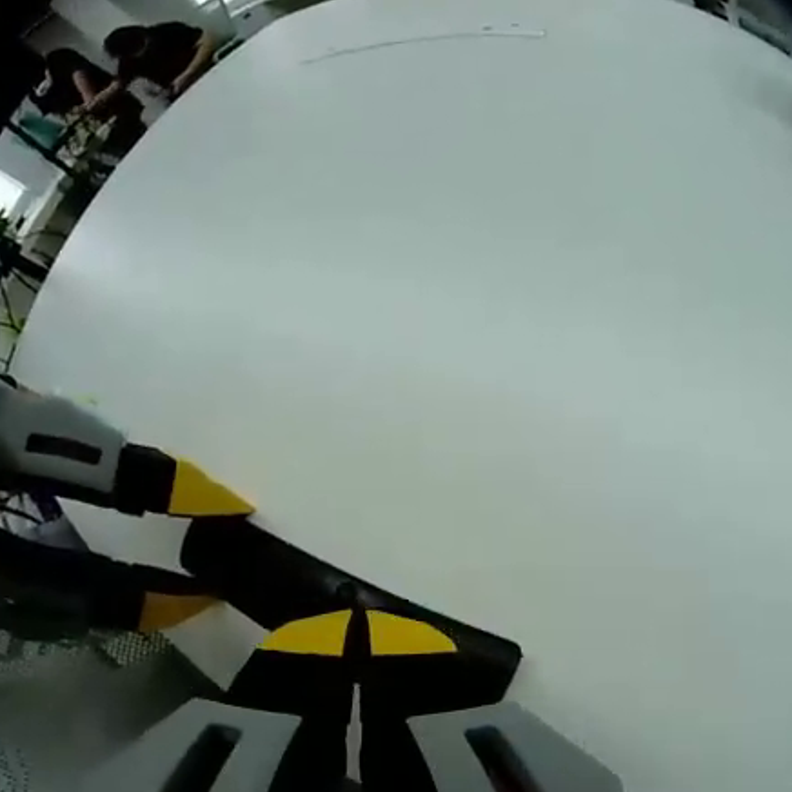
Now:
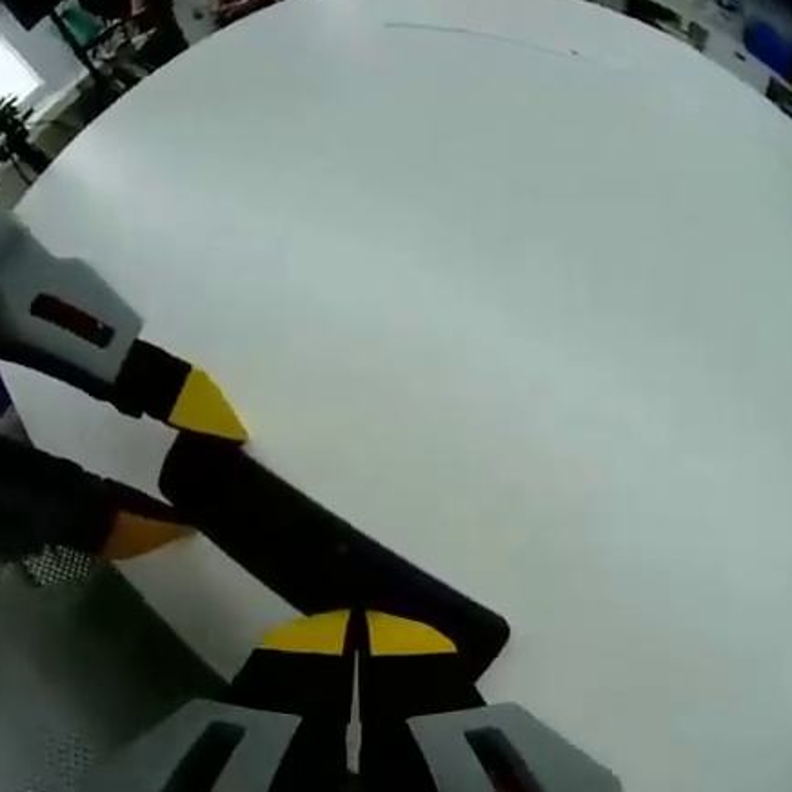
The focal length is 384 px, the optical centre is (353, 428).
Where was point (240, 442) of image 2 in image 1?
[246, 514]
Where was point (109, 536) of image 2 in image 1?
[142, 613]
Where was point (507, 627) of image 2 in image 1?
[519, 652]
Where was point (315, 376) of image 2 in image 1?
[294, 443]
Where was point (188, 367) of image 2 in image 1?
[173, 462]
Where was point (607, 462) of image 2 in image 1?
[597, 463]
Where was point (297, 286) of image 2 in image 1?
[265, 359]
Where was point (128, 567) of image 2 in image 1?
[173, 637]
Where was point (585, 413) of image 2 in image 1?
[563, 416]
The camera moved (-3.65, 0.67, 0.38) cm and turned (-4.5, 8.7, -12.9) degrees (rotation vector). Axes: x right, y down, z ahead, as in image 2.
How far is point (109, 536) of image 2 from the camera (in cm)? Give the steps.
Same point in image 1: (142, 613)
Lens distortion: too large to triangulate
Depth by eye ≈ 11.7 cm
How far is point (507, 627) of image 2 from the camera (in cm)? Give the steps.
Same point in image 1: (519, 652)
Lens distortion: too large to triangulate
Depth by eye ≈ 12.2 cm
